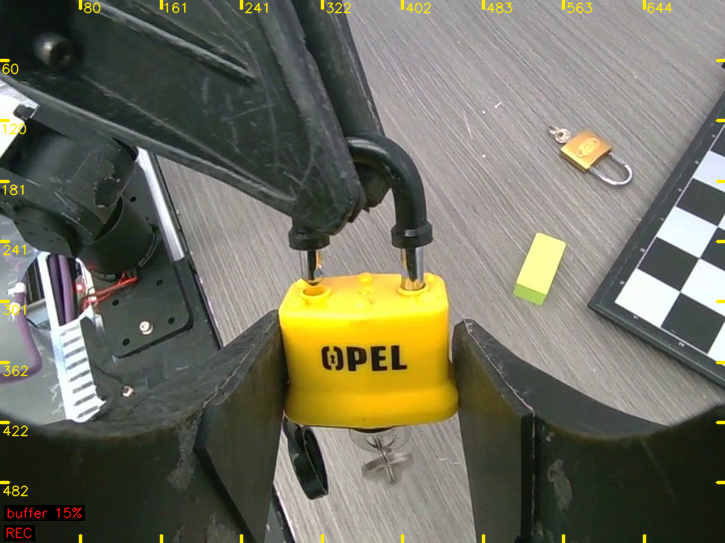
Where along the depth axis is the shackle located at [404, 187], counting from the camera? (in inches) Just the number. 4.7
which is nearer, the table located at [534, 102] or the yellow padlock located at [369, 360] yellow padlock
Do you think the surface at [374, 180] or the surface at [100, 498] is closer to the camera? surface at [100, 498]
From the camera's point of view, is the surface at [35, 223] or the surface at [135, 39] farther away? surface at [35, 223]
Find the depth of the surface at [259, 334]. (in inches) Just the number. 5.0
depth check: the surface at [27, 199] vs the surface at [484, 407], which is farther surface at [27, 199]
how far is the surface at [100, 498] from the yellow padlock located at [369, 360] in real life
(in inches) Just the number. 3.1
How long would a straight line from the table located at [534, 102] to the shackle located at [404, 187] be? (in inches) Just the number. 16.8
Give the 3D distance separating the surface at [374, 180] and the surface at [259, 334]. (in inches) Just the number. 1.9
